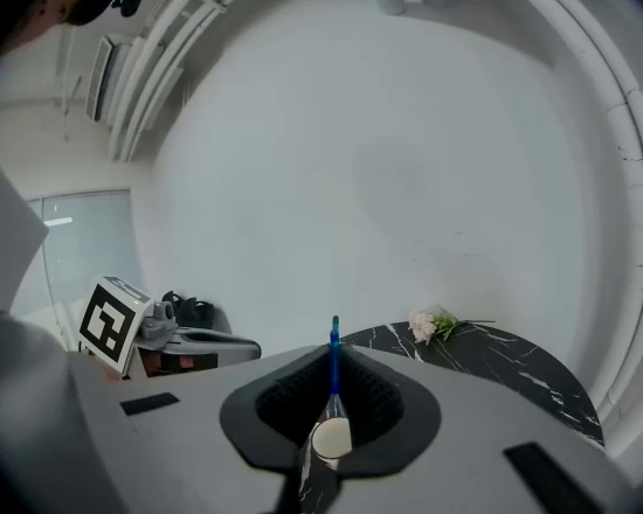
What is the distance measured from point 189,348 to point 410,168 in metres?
0.692

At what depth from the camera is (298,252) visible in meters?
0.798

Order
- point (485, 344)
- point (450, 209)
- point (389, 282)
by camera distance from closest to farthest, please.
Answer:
point (485, 344) < point (450, 209) < point (389, 282)

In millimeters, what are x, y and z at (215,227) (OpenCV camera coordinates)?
(-692, -194, 1068)

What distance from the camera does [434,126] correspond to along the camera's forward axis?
449mm

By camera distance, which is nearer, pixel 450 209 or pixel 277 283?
pixel 450 209

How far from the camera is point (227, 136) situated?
2.916ft

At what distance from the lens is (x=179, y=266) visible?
1519mm

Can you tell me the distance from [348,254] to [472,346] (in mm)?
523

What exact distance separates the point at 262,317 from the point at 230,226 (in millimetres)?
572

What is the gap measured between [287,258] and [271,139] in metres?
0.581

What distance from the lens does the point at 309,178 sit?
70.2 centimetres

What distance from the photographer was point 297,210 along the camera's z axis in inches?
29.85

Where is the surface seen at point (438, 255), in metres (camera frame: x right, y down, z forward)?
(0.401, -0.007, 0.533)

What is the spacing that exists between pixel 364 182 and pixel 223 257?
3.143 feet

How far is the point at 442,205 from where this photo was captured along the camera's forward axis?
1.632ft

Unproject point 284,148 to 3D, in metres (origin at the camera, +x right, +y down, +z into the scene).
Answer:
(-0.172, -0.488, 0.728)

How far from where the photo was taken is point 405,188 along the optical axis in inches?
21.46

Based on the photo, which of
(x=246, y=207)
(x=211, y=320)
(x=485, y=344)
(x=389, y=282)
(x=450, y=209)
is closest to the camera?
(x=485, y=344)

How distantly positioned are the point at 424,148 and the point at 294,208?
0.562 meters

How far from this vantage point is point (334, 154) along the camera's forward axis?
0.632 metres

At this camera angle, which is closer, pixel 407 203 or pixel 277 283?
pixel 407 203

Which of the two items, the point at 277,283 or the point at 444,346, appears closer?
the point at 444,346
